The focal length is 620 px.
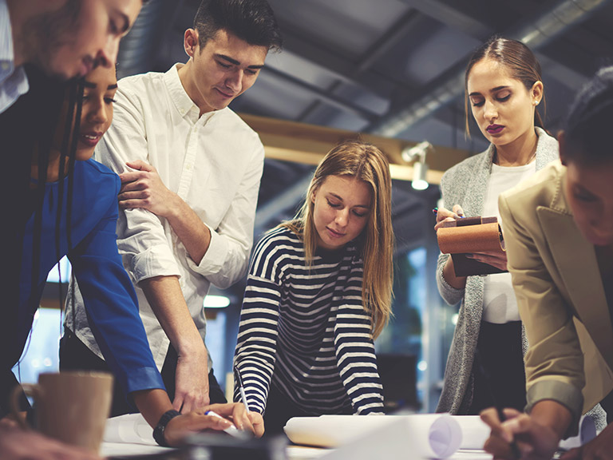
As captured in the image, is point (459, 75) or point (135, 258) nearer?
point (135, 258)

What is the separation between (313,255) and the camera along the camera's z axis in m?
1.80

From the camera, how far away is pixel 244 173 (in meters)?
1.92

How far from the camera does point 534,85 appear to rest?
1.89 metres

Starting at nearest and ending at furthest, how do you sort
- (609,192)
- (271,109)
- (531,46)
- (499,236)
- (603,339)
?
(609,192) < (603,339) < (499,236) < (531,46) < (271,109)

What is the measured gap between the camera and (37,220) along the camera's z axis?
106 centimetres

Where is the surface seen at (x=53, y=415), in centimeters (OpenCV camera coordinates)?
(-27, 20, 68)

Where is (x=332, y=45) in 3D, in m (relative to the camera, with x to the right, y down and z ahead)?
(0.22, -1.55, 5.27)

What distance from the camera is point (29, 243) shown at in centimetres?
122

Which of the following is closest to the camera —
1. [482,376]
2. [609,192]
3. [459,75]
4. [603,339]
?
[609,192]

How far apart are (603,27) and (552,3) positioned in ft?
2.45

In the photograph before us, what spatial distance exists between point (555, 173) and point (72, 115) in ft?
2.78

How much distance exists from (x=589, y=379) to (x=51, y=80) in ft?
3.40

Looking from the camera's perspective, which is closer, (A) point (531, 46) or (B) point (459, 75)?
(A) point (531, 46)

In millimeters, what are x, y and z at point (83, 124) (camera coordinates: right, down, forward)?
(-408, -192, 1150)

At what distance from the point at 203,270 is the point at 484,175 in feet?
2.94

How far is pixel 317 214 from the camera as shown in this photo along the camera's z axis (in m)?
1.81

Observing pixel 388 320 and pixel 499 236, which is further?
pixel 388 320

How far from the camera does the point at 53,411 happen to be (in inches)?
26.6

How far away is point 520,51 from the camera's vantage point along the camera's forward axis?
190cm

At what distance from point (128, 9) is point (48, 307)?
723cm

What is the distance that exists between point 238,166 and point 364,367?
2.33 feet

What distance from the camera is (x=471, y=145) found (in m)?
6.02
